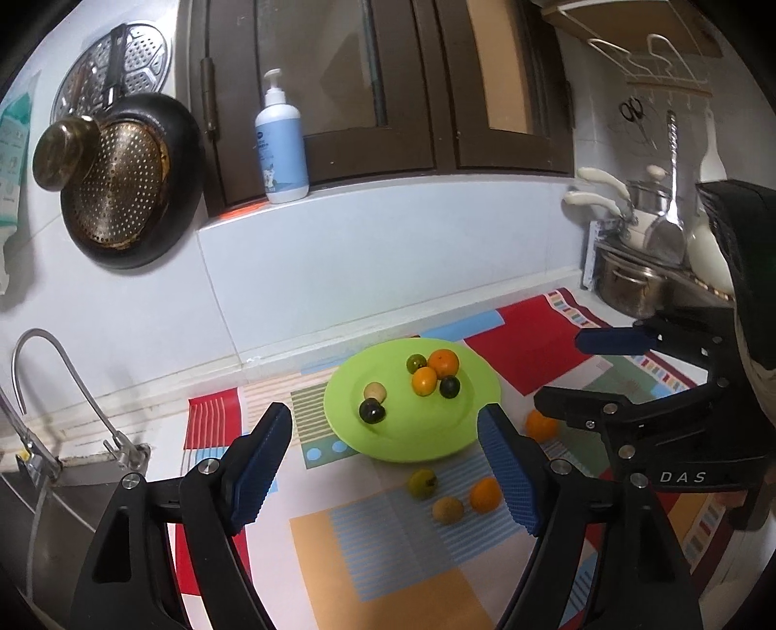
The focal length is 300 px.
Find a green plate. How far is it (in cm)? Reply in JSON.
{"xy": [421, 427], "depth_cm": 32.4}
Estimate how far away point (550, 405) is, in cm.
13.2
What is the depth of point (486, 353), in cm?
43.4
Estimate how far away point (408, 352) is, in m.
0.435
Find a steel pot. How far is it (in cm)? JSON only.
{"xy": [634, 290], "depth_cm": 43.1}
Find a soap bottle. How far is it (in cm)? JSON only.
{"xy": [279, 123], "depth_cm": 28.0}
